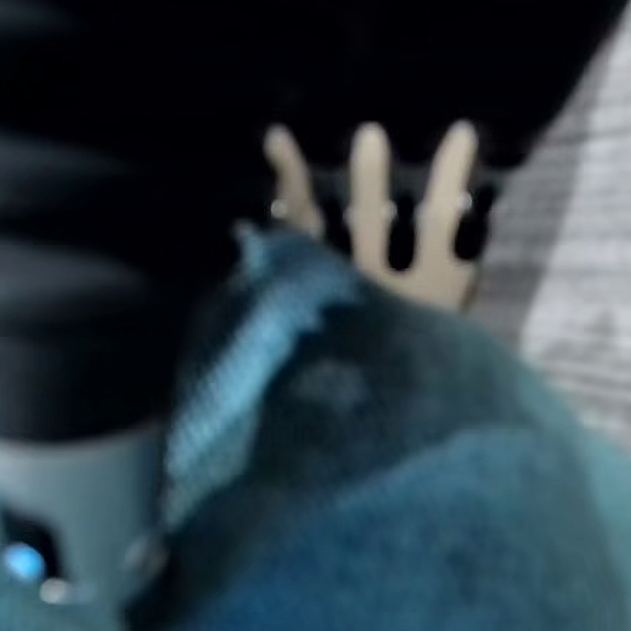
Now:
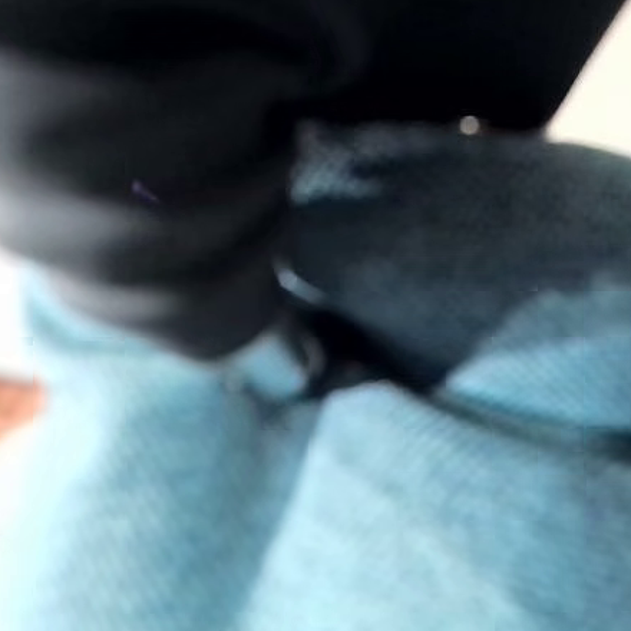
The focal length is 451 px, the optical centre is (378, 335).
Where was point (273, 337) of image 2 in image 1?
moved
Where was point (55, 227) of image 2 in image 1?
moved
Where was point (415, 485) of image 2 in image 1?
out of view
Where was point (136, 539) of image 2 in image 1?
out of view
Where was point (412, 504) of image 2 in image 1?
out of view
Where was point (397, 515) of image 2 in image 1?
out of view
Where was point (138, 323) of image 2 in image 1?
moved
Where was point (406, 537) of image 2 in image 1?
out of view
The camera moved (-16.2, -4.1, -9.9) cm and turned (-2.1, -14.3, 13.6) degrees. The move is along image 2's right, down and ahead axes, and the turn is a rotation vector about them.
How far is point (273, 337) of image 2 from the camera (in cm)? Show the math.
Same point in image 1: it moved, so can't triangulate
Estimated depth ≈ 7.8 cm
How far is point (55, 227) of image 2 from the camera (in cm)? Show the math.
Same point in image 1: it moved, so can't triangulate
Estimated depth ≈ 5.0 cm
